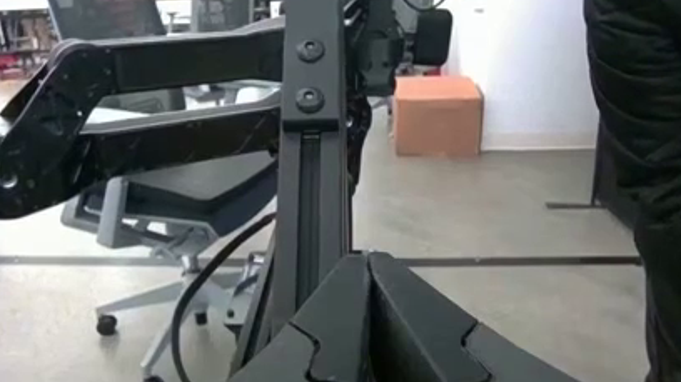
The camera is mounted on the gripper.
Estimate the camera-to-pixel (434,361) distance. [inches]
Approximately 2.5 inches.

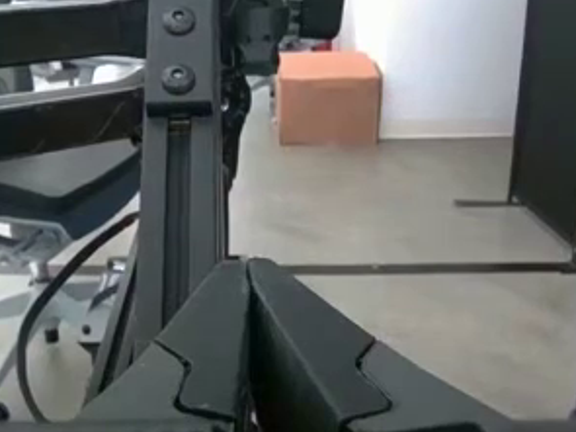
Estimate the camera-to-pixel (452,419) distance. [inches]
Approximately 2.3 inches.

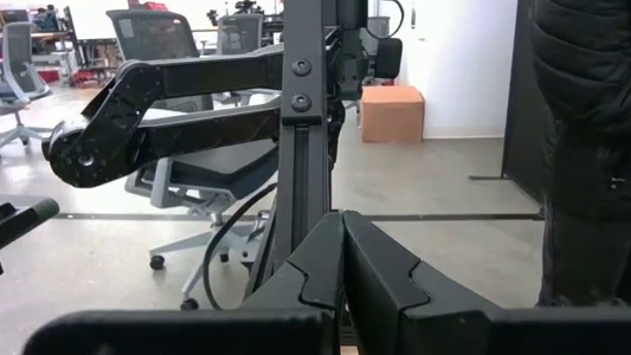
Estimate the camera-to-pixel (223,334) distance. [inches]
Approximately 1.4 inches.

